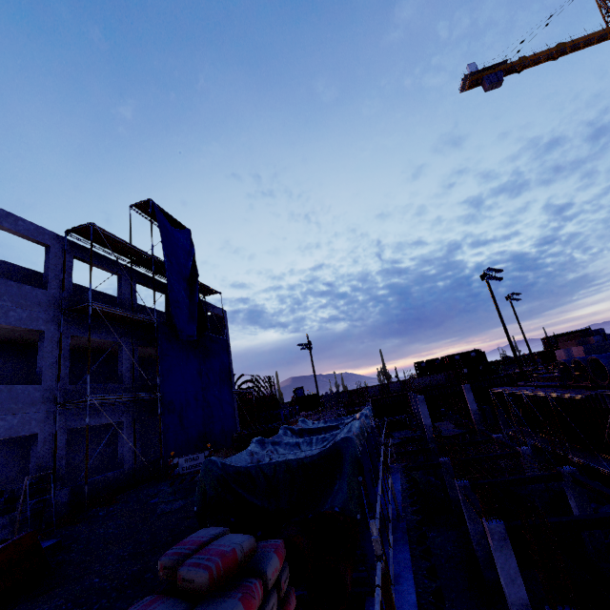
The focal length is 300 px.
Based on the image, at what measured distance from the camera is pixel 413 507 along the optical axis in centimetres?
625

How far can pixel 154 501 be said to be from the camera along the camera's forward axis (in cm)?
1068

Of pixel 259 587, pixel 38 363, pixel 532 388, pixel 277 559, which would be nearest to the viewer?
pixel 259 587

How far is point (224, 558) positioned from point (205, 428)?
18.0 metres

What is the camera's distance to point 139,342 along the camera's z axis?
17.6 m

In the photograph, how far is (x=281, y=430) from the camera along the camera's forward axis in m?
7.98

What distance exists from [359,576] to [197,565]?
2488mm

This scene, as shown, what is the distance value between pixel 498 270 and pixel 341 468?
34.2m

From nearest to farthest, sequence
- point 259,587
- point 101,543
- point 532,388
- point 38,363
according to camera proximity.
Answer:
1. point 259,587
2. point 101,543
3. point 38,363
4. point 532,388

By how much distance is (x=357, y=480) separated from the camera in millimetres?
4043

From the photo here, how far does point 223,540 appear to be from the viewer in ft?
9.26

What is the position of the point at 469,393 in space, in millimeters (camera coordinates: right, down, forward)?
(16197, 8685, 30047)

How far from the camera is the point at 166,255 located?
61.6 ft

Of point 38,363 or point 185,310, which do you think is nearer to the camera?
point 38,363

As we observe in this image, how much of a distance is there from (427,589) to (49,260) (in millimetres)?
17164

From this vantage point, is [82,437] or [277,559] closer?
[277,559]

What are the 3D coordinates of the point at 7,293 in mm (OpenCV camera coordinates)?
(-11398, -456, 11672)

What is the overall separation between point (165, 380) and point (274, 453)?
12594mm

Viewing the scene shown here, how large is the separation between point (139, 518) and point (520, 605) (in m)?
13.1

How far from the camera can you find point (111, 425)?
19078 mm

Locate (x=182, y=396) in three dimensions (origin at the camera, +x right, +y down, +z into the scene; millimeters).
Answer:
(-6996, 5199, 17422)

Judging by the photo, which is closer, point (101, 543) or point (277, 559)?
point (277, 559)

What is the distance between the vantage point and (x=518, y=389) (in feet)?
85.3
